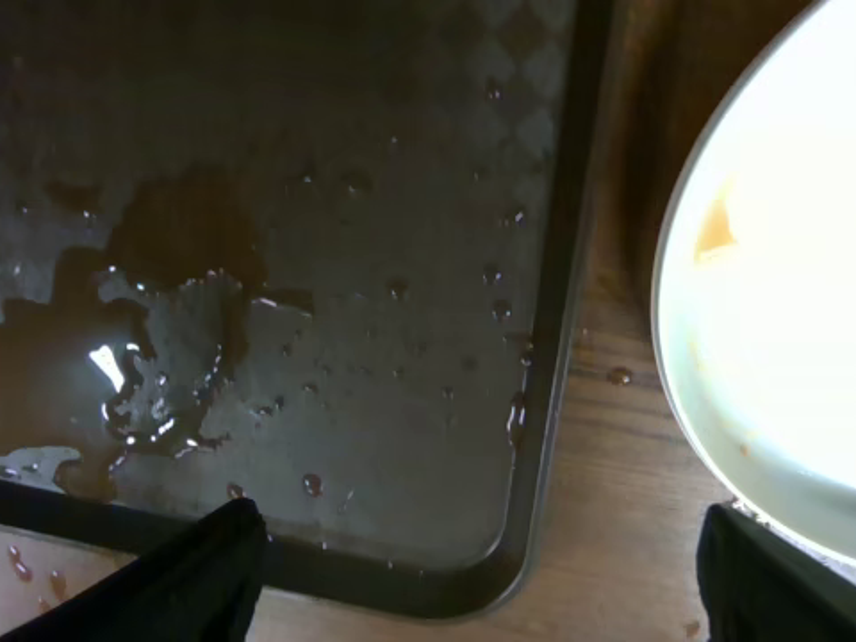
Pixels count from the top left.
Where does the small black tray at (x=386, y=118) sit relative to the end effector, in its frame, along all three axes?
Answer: Go 3.0cm to the left, 5.3cm up and 12.2cm forward.
